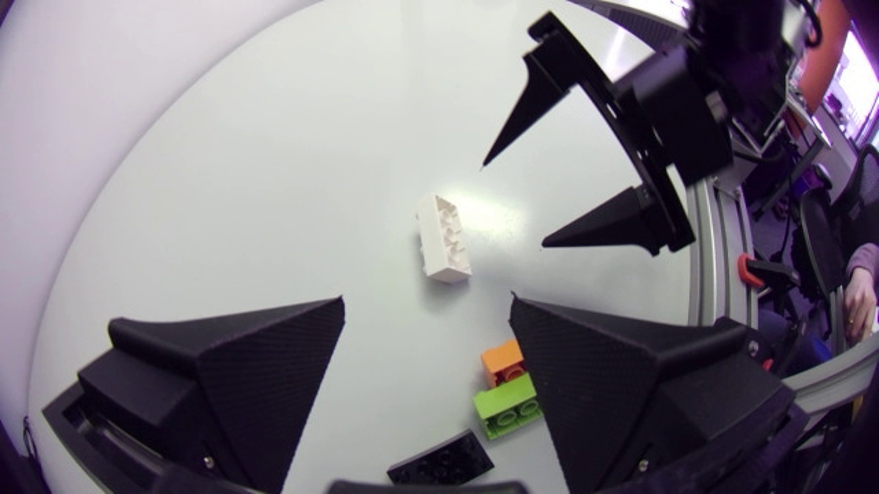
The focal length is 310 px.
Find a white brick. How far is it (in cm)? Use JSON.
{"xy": [447, 238], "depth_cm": 23.0}
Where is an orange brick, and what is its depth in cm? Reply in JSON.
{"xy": [504, 362], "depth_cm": 17.6}
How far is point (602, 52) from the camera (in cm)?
43.5
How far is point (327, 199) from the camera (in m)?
0.287
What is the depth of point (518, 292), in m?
0.232
